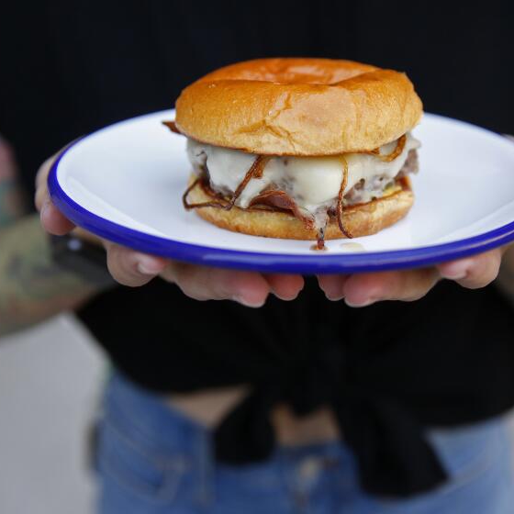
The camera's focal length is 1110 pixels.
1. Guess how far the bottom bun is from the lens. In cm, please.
50.9
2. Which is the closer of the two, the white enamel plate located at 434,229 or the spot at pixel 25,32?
white enamel plate located at 434,229
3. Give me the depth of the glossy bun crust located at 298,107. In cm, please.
48.6
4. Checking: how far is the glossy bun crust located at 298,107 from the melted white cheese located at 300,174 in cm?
3.2
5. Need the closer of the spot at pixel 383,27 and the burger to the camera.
burger
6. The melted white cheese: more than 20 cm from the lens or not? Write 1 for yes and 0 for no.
1
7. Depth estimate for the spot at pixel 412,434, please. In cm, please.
62.3
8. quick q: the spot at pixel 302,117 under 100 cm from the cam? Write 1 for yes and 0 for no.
1
